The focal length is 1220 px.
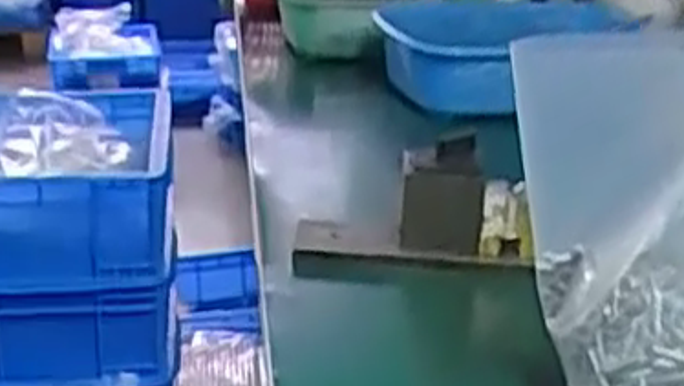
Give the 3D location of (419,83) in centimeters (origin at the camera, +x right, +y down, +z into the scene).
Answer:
(7.8, -11.0, 122.7)

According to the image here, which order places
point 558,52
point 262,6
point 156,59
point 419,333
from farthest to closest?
1. point 156,59
2. point 262,6
3. point 419,333
4. point 558,52

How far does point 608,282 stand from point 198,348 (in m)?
1.519

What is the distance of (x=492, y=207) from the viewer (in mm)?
813

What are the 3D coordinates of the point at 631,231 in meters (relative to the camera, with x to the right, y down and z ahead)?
(0.140, 0.019, 0.597)

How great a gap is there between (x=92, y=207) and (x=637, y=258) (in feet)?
1.964

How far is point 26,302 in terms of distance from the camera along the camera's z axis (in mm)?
1096

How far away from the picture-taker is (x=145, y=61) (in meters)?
2.917

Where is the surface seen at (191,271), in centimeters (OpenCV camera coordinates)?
(-29.5, 15.4, 239.0)

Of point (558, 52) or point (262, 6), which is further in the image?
point (262, 6)

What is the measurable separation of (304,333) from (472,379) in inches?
4.87

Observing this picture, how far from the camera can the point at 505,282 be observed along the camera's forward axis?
2.733ft

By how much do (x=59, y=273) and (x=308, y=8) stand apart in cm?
38.1

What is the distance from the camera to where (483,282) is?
83.3 cm

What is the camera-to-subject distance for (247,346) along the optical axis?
6.578 feet

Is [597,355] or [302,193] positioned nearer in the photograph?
[597,355]

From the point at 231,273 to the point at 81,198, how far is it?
1.367 meters

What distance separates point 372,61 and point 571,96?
2.305 ft

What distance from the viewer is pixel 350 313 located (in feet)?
2.677

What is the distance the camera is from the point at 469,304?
0.829 m

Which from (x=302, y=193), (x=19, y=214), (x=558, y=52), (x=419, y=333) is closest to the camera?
(x=558, y=52)

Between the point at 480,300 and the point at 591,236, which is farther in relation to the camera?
the point at 480,300

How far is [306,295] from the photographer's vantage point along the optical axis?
0.807 meters
